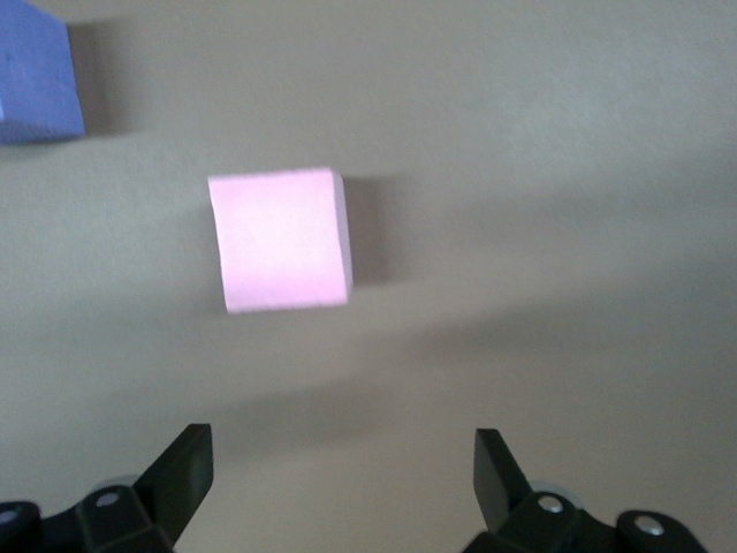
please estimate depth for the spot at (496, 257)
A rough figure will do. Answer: 27 centimetres
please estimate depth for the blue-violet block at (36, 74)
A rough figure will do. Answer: 23 centimetres
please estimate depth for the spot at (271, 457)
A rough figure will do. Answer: 29 centimetres
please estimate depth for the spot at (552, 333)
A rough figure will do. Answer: 27 centimetres
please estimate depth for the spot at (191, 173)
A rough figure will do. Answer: 26 centimetres
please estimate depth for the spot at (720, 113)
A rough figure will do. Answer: 25 centimetres
